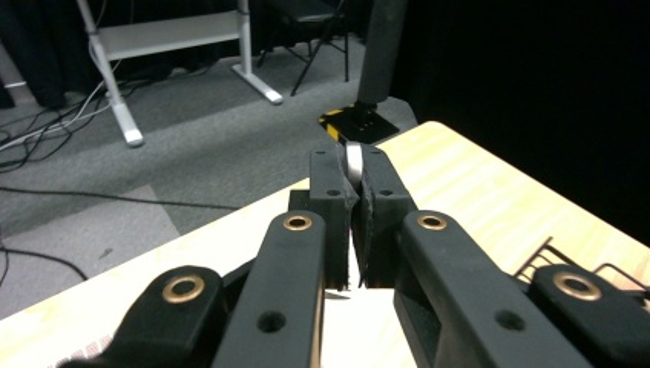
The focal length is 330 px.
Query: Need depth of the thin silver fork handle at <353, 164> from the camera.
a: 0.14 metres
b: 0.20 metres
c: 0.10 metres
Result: c
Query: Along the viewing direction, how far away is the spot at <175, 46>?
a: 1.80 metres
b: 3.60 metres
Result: a
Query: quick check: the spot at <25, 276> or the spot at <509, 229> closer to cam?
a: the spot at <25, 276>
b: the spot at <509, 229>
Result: b
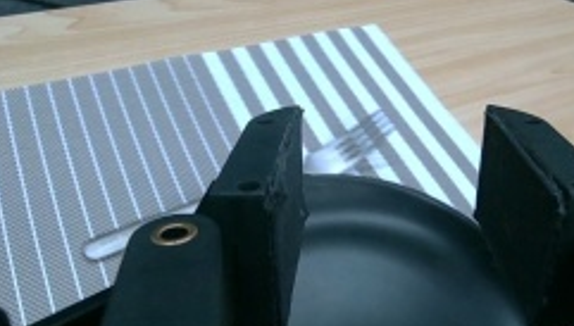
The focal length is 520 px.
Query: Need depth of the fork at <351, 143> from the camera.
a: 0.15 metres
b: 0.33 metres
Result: b
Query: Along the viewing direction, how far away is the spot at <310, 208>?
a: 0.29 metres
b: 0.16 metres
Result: a
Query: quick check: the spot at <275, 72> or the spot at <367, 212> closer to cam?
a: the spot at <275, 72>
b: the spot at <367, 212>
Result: b
